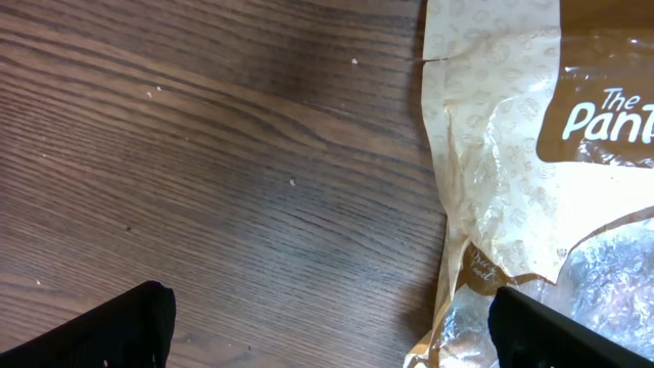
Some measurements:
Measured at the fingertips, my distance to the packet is 10.4 cm.
